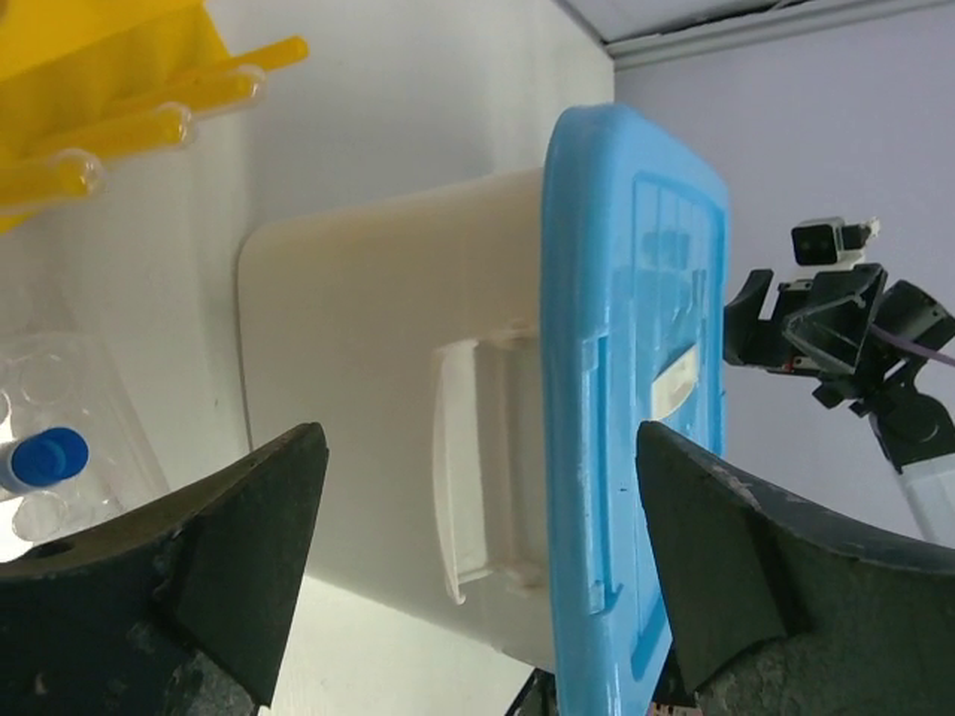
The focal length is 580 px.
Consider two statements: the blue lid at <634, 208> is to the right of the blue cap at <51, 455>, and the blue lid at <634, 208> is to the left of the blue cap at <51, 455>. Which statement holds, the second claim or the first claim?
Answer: The first claim.
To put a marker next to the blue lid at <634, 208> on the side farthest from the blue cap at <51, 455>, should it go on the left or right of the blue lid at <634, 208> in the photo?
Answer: Right.
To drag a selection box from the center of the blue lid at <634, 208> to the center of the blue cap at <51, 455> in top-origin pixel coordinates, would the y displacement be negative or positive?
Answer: Positive.
